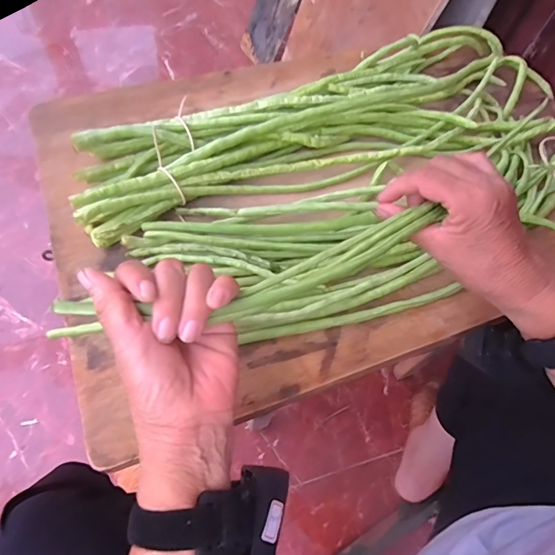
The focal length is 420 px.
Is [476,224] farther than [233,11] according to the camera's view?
No

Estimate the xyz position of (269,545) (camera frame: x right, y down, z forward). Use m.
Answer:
(-0.006, 0.178, 0.280)

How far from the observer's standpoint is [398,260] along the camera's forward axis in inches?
16.48

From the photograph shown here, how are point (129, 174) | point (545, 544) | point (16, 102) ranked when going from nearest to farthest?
point (545, 544) < point (129, 174) < point (16, 102)

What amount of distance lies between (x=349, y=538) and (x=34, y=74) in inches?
53.29

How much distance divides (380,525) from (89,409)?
24.25 inches

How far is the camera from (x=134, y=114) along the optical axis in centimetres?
50.2

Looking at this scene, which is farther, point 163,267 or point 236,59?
point 236,59

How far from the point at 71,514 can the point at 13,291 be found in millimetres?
709

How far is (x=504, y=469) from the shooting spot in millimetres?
587

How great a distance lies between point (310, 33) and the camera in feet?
3.25

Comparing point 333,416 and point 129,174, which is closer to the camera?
point 129,174

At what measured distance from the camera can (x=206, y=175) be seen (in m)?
0.43

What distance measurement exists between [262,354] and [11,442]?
626 mm

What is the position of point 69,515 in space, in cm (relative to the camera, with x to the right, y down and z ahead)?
(-14.6, 16.7, 29.4)

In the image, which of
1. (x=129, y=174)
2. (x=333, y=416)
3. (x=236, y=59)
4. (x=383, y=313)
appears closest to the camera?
(x=383, y=313)

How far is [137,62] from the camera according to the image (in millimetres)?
1205

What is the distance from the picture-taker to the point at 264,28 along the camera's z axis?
1.23 m

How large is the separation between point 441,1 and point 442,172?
1.619 ft

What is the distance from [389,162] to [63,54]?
1148 millimetres

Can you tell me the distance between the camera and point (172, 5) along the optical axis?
137.4 centimetres

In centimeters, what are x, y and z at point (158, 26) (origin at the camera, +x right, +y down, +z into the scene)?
(-37.9, -79.8, 131.1)

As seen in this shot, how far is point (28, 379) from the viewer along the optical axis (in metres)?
0.78
